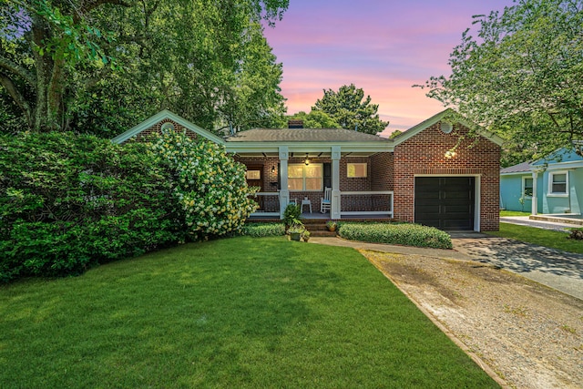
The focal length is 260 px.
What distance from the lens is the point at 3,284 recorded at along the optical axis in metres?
4.73

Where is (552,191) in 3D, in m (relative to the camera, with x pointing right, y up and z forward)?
(15.47, 0.16, 15.20)

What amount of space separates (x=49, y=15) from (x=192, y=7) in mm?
7194

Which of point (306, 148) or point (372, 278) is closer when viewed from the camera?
point (372, 278)

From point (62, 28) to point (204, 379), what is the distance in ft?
16.5

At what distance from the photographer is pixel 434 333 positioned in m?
3.30

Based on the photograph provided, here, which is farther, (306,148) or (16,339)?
(306,148)

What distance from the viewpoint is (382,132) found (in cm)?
4509

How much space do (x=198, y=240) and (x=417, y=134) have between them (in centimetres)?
916

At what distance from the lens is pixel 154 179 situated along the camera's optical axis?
7.01 m

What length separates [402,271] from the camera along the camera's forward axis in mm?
5953

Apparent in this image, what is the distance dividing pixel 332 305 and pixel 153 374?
2.50m

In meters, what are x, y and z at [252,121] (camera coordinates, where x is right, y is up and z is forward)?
(-3.37, 6.34, 22.30)

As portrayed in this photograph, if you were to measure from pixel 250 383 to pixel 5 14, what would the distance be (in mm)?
12918

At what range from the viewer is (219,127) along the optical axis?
24.3 metres

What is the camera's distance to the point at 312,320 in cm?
359

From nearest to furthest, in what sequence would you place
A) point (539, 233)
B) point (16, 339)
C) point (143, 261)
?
point (16, 339)
point (143, 261)
point (539, 233)

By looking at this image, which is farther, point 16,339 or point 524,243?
point 524,243

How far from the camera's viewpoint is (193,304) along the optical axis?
401cm

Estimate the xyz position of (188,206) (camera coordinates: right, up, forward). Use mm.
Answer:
(-2782, -319, 6898)

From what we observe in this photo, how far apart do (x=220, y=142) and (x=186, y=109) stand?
10.1 metres

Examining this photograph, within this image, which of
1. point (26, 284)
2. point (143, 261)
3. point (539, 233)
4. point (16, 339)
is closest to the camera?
point (16, 339)

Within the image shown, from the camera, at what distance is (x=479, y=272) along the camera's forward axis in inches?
237
